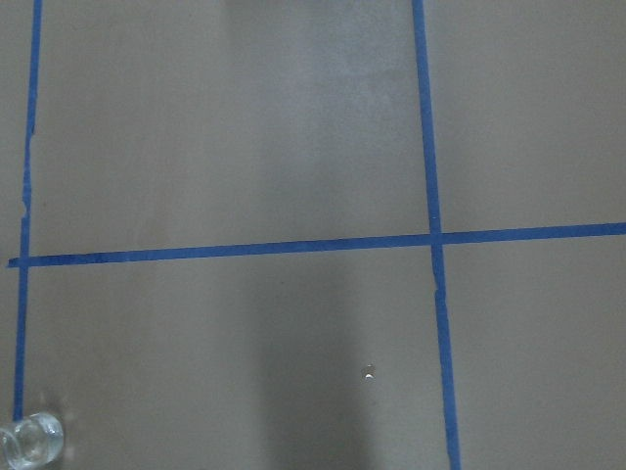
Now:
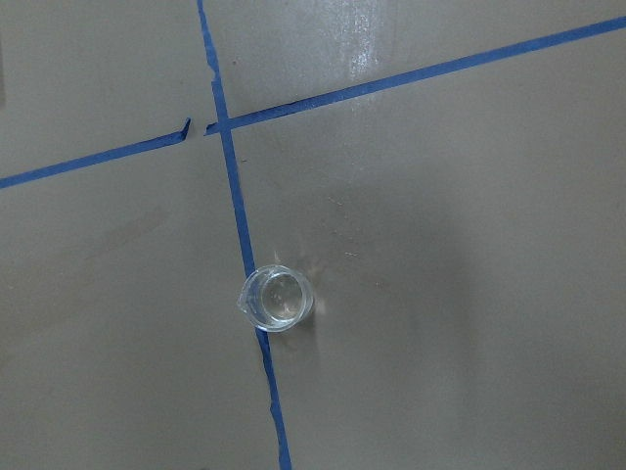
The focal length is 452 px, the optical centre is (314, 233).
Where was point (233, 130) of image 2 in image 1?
[30, 268]
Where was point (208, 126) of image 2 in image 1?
[11, 260]
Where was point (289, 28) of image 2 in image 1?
[96, 182]
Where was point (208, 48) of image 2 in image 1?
[26, 186]
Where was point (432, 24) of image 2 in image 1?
[217, 206]
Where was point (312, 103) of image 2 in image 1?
[101, 258]
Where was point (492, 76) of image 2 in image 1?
[257, 267]
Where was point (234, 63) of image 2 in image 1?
[44, 204]
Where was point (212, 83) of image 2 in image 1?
[22, 219]
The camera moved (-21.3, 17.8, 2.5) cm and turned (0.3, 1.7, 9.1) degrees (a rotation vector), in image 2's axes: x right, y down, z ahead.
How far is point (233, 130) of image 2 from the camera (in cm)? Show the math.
Same point in image 1: (30, 268)
Lens distortion: small
With the camera's turn undone = (30, 268) rotated by (-0.3, -1.7, -9.1) degrees = (20, 318)
Parallax in x = 20 - 233 = -213 px
Pixels from centre = 20 - 314 = -294 px
Depth = (focal length × move right - pixels from centre × move ahead) / parallax = (452 × (-21.3) - (-294) × 2.5) / (-213) = (-9627.6 - (-735)) / (-213) = -8892.6 / (-213) = 41.7 cm
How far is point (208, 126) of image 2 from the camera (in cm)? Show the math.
Same point in image 1: (11, 260)
Lens distortion: small
With the camera's turn undone = (11, 260) rotated by (-0.3, -1.7, -9.1) degrees = (0, 313)
Parallax in x = 0 - 208 = -208 px
Pixels from centre = 0 - 314 = -314 px
Depth = (focal length × move right - pixels from centre × move ahead) / parallax = (452 × (-21.3) - (-314) × 2.5) / (-208) = (-9627.6 - (-785)) / (-208) = -8842.6 / (-208) = 42.5 cm
